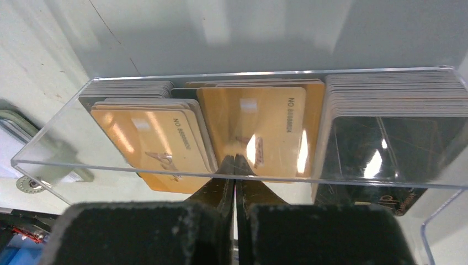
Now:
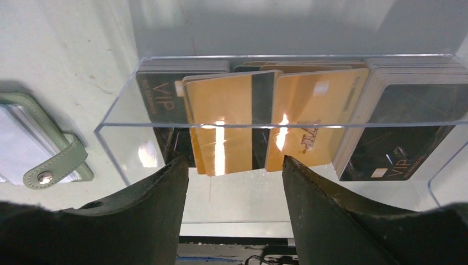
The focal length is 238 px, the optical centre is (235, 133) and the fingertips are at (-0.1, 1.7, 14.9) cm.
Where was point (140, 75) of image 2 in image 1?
[82, 99]
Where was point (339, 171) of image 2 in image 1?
[313, 194]
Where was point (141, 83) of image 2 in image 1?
[86, 106]
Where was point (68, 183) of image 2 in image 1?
[72, 183]
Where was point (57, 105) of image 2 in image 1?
[42, 119]
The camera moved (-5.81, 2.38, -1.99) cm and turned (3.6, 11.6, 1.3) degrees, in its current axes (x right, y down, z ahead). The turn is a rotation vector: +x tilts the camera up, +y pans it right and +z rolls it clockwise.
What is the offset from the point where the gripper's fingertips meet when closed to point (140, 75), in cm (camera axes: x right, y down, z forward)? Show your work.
Match in image 1: (82, 99)
Lens distortion: small
With the camera's turn undone = (82, 99) rotated by (-3.6, -11.6, -1.3) degrees = (3, 114)
Parallax in x = 3 - 140 = -137 px
Pixels from centre = 3 - 235 = -232 px
Depth = (focal length × move right - pixels from centre × move ahead) / parallax = (238 × (-5.81) - (-232) × (-1.99)) / (-137) = (-1382.78 - 461.68) / (-137) = -1844.46 / (-137) = 13.5 cm
Right of the camera = (x - centre x) × depth / focal length = (140 - 235) × 13.5 / 238 = -5.4 cm
Down from the camera = (y - centre y) × depth / focal length = (75 - 133) × 13.5 / 238 = -3.3 cm
Offset = (right, down, depth) - fingertips = (-5.4, -3.3, 13.5) - (-0.1, 1.7, 14.9) = (-5.3, -5.0, -1.4) cm
Between the fingers? no
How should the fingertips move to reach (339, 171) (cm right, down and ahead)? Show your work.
Match in image 1: (313, 194)
Lens distortion: small
With the camera's turn undone = (313, 194) rotated by (-3.6, -11.6, -1.3) degrees = (265, 206)
Parallax in x = 265 - 339 = -74 px
Pixels from centre = 265 - 235 = 30 px
Depth = (focal length × move right - pixels from centre × move ahead) / parallax = (238 × (-5.81) - 30 × (-1.99)) / (-74) = (-1382.78 - (-59.7)) / (-74) = -1323.08 / (-74) = 17.9 cm
Right of the camera = (x - centre x) × depth / focal length = (339 - 235) × 17.9 / 238 = 7.8 cm
Down from the camera = (y - centre y) × depth / focal length = (171 - 133) × 17.9 / 238 = 2.9 cm
Offset = (right, down, depth) - fingertips = (7.8, 2.9, 17.9) - (-0.1, 1.7, 14.9) = (7.9, 1.2, 3.0) cm
Between the fingers? no
